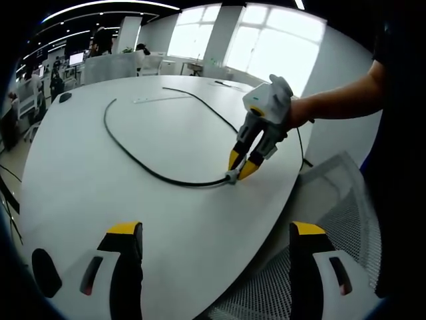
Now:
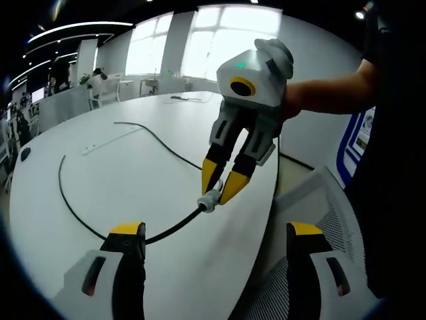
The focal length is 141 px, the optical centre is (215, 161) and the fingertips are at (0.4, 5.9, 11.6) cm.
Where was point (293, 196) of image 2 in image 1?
[316, 172]
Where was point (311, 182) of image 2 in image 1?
[333, 162]
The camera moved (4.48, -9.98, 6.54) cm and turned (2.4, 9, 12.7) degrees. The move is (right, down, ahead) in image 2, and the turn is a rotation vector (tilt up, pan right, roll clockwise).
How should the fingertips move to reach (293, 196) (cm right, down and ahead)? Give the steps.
In image 1: (316, 172)
Lens distortion: too large to triangulate
Estimated depth ≈ 30.3 cm
Right of the camera ≈ 19.2 cm
Down from the camera ≈ 8.6 cm
From the fingertips = (right, down, depth) - fingertips = (19.2, 8.6, 30.3) - (0.4, 5.9, 11.6) = (18.8, 2.7, 18.7) cm
Is that point where the fingertips would close? no
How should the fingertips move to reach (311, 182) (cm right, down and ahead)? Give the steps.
In image 1: (333, 162)
Lens distortion: too large to triangulate
Estimated depth ≈ 26.8 cm
Right of the camera ≈ 22.2 cm
Down from the camera ≈ 4.8 cm
From the fingertips = (right, down, depth) - fingertips = (22.2, 4.8, 26.8) - (0.4, 5.9, 11.6) = (21.8, -1.1, 15.2) cm
Is that point where the fingertips would close? no
